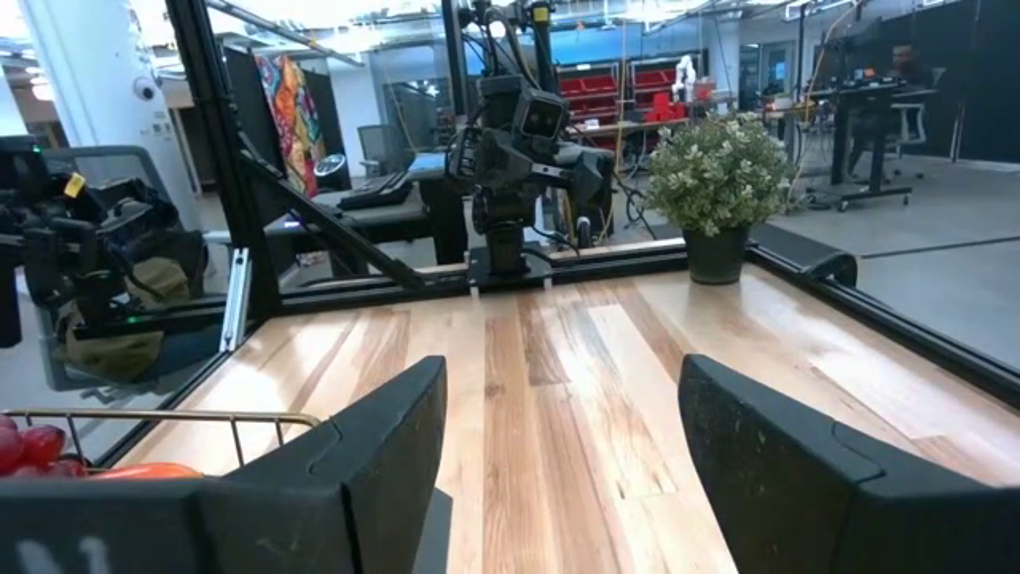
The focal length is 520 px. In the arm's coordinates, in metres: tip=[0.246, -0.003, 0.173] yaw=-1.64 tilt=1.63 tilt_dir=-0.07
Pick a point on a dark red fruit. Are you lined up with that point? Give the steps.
Dark red fruit: at (11, 445)
Where the gripper would land if it went straight down: below the image
Offset right in the image ≈ -0.267 m
Offset up in the image ≈ 0.118 m
Image right, in the arm's axes = (cos(yaw), sin(yaw)) = (cos(-1.64), sin(-1.64)) = (-0.069, -0.998)
Image up, in the arm's axes = (-sin(yaw), cos(yaw)) = (0.998, -0.069)
Move = offset right × image right + offset up × image up = -0.267 × (-0.069, -0.998) + 0.118 × (0.998, -0.069) = (0.136, 0.258) m
Goal = tip + move = (0.246, -0.003) + (0.136, 0.258) = (0.382, 0.255) m
Length of the move = √(0.136² + 0.258²) = 0.292 m
Lined up (within 0.02 m)? 0.292 ≥ 0.02, so no
